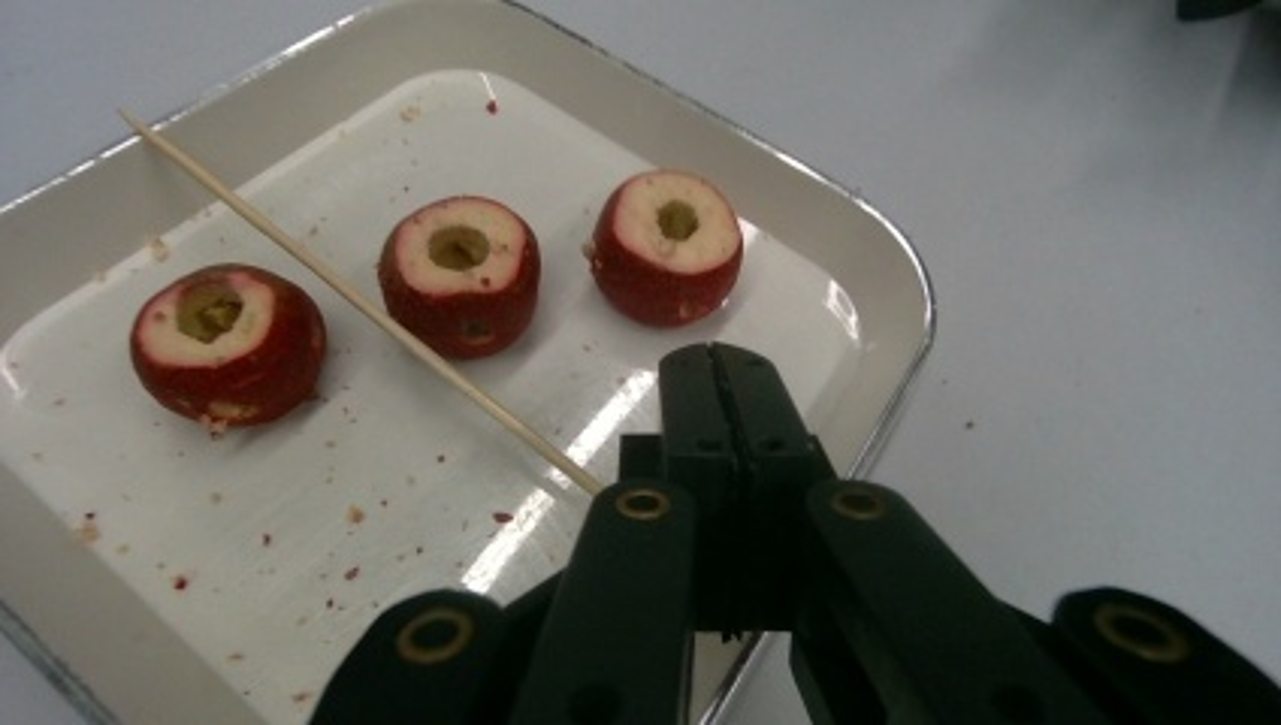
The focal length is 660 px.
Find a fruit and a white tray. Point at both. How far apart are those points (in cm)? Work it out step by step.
Fruit: pixel (460, 264), depth ≈ 12.6 cm
White tray: pixel (206, 557), depth ≈ 10.8 cm
Difference across the image ≈ 6.3 cm
Depth difference = 12.6 − 10.8 = 1.8 cm
Distance = √(difference across the image² + depth difference²) = √(6.3² + 1.8²) = 6.6 cm
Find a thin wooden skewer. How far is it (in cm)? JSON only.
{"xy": [200, 173], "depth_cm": 13.1}
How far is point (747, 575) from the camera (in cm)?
7.6
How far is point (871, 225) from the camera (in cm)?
14.2
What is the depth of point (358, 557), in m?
0.110
